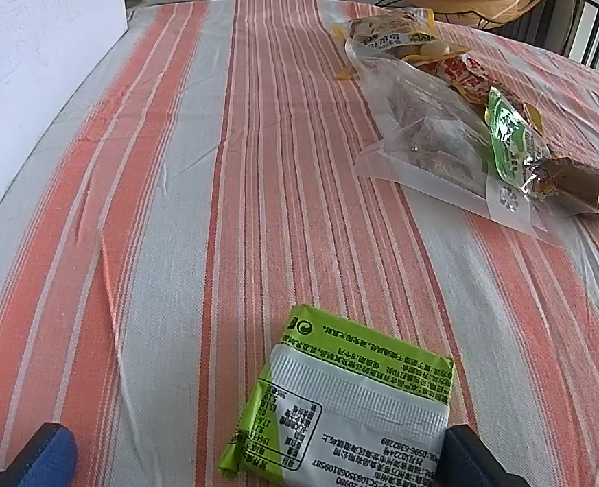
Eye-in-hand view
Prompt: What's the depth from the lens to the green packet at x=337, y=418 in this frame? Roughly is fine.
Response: approximately 10 cm

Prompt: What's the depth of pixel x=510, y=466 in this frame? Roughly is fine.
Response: approximately 10 cm

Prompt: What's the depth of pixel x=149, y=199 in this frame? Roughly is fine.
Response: approximately 17 cm

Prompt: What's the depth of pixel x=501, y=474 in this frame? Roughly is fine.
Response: approximately 8 cm

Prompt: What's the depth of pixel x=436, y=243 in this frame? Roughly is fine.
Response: approximately 16 cm

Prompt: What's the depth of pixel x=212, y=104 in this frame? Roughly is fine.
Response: approximately 23 cm

